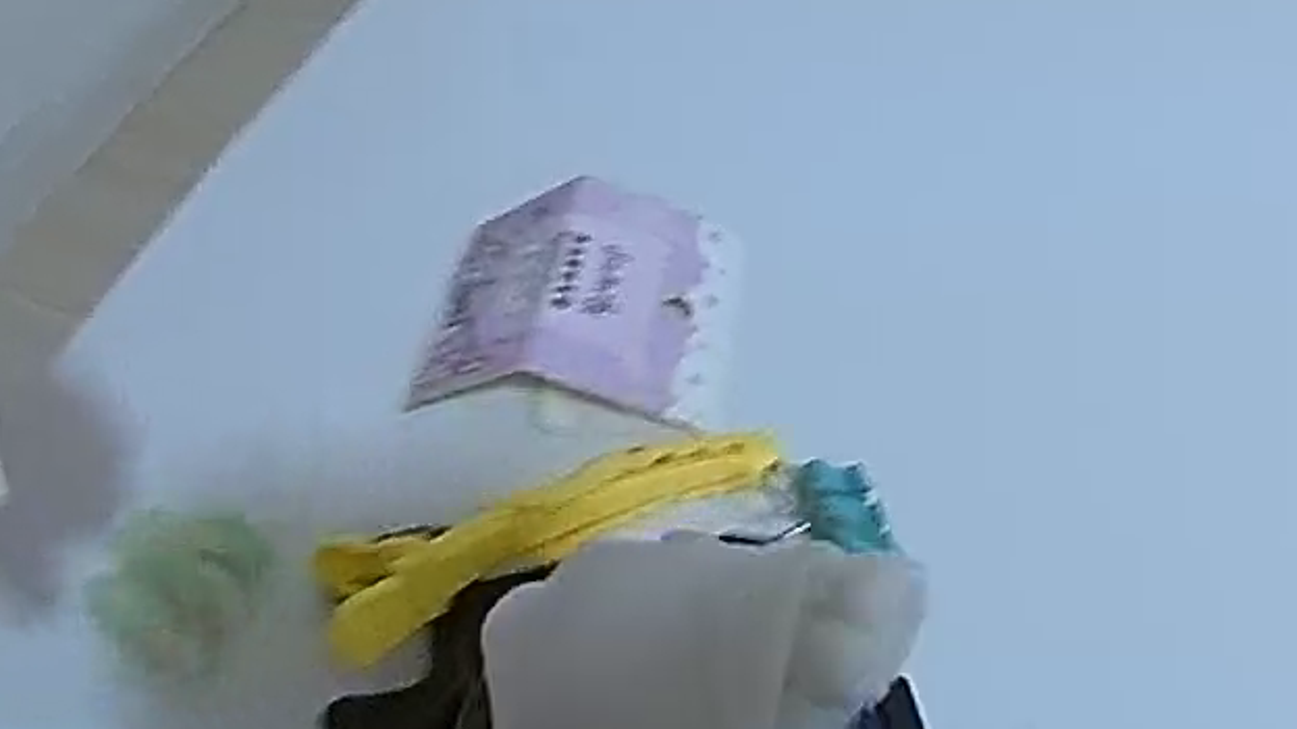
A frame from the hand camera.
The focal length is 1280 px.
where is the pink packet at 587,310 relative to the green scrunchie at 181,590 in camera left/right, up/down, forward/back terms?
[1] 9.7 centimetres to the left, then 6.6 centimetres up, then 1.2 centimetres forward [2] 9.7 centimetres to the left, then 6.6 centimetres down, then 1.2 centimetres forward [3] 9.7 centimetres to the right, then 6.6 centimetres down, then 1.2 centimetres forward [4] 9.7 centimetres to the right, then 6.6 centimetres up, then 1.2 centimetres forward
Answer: [4] 9.7 centimetres to the right, then 6.6 centimetres up, then 1.2 centimetres forward
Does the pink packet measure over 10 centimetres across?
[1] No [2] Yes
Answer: [1] No
